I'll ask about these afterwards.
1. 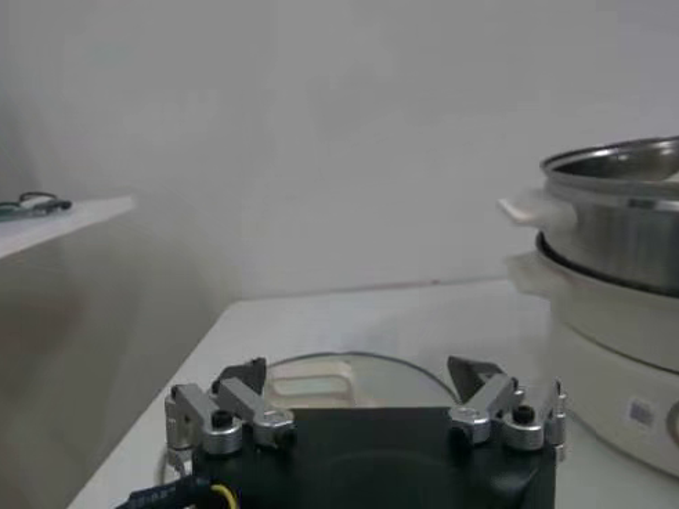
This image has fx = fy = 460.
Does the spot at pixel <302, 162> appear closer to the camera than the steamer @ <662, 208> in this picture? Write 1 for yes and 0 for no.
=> 0
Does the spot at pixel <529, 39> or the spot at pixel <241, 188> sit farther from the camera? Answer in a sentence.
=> When the spot at pixel <529, 39> and the spot at pixel <241, 188> are compared by camera distance, the farther is the spot at pixel <241, 188>.
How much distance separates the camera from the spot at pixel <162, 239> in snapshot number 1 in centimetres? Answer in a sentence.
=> Seen from the camera, the spot at pixel <162, 239> in snapshot number 1 lies at a depth of 77 cm.
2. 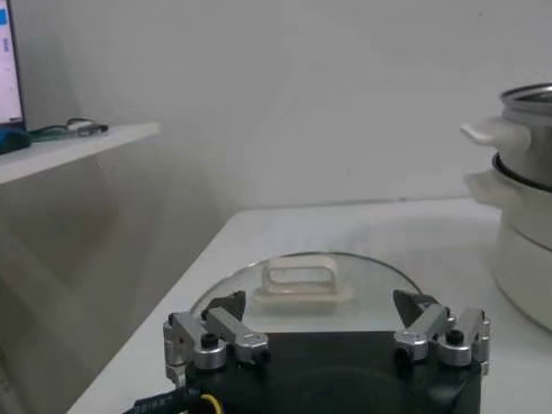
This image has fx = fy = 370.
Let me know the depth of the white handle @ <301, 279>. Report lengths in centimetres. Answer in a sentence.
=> Relative to the camera, the white handle @ <301, 279> sits at a depth of 44 cm.
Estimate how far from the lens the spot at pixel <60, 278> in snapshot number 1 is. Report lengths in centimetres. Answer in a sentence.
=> The camera is separated from the spot at pixel <60, 278> in snapshot number 1 by 81 cm.
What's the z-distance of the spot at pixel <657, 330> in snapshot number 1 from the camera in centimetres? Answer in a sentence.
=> The spot at pixel <657, 330> in snapshot number 1 is at a depth of 30 cm.
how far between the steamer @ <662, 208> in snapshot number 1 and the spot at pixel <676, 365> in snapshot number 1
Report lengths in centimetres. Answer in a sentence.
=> The spot at pixel <676, 365> in snapshot number 1 lies at a distance from the steamer @ <662, 208> in snapshot number 1 of about 11 cm.
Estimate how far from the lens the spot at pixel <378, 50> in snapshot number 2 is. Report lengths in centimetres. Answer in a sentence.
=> The distance from the camera to the spot at pixel <378, 50> in snapshot number 2 is 64 cm.
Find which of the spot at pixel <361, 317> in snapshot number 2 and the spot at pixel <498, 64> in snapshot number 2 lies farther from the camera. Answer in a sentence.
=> Of the spot at pixel <361, 317> in snapshot number 2 and the spot at pixel <498, 64> in snapshot number 2, the more remote from the camera is the spot at pixel <498, 64> in snapshot number 2.
